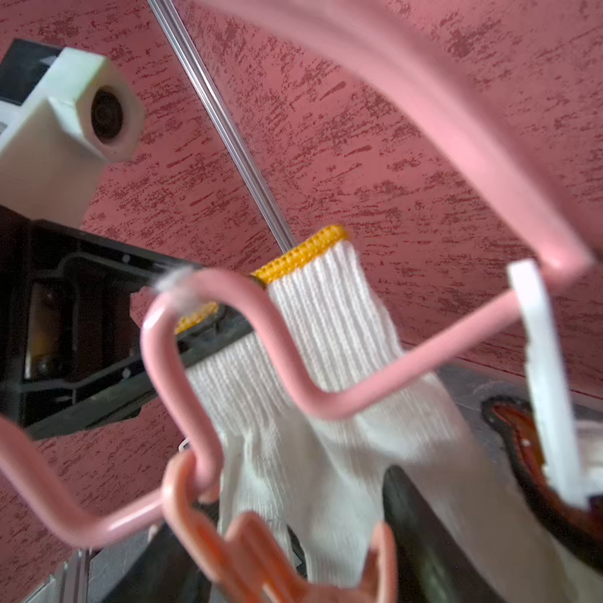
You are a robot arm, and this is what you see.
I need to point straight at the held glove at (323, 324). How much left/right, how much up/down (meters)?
right 0.008; up 0.028
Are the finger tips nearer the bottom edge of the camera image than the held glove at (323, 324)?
yes
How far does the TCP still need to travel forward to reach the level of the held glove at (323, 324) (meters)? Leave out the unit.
0.037
